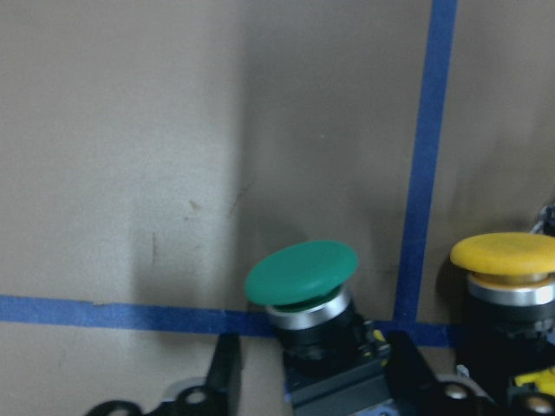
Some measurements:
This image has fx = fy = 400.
Tell me the distance from the viewpoint to the spot at (175, 113). (in metres) A rough figure will do.
Answer:
0.14
How far away does the spot at (499, 69) sit from the point where this was shot, in metres? A rough figure will do.
Answer:
0.16
From the camera, how far is the spot at (233, 151), in metres? A rough figure will do.
Answer:
0.15
Let me know the depth of the spot at (201, 87). (in metres) A rough figure will do.
Answer:
0.14
Depth of the spot at (13, 233) from the viewer, in metres? A rough figure will do.
Answer:
0.14
Estimate the camera's range to the spot at (45, 32). (in metres) A rough figure will do.
Answer:
0.14
